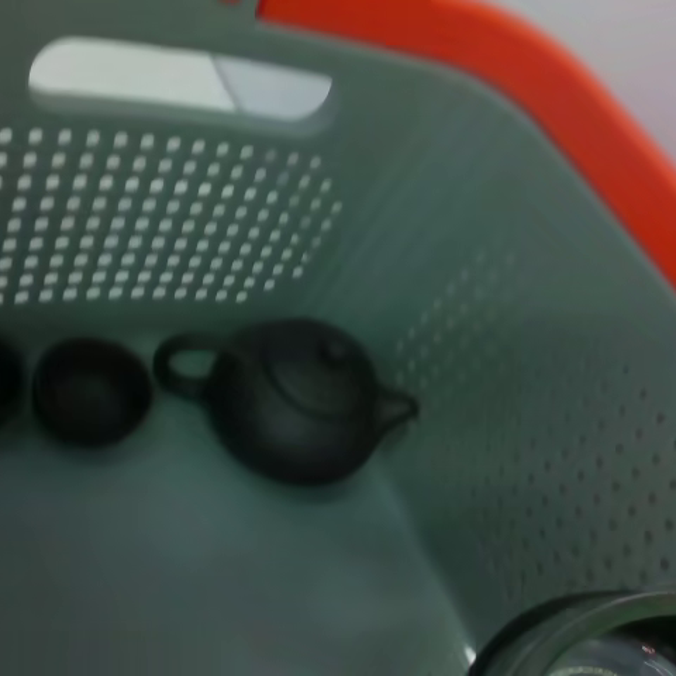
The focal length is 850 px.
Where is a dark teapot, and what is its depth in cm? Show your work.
Pixel: (299, 407)
Endpoints: (225, 445), (336, 330)
Span in pixels = sqrt((336 - 225)^2 + (445 - 330)^2) = 160 px
Real span: about 7.4 cm
Depth = focal length * real span / span in pixels = 850 * 7.4 / 160 = 39.3 cm
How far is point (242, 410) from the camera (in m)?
0.373
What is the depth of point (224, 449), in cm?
38.1
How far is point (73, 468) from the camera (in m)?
0.344
